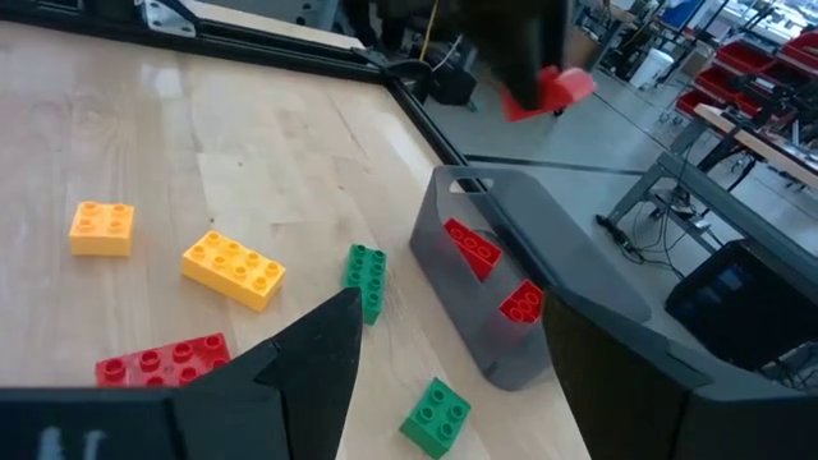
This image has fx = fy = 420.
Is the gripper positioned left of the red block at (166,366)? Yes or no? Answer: no
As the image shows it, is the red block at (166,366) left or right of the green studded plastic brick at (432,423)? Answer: left
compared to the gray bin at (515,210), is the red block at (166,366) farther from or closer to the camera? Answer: closer
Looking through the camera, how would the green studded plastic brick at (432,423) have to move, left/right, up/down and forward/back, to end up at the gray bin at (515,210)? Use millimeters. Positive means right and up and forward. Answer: (+98, +145, +183)
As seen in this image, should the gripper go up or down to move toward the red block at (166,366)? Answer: down
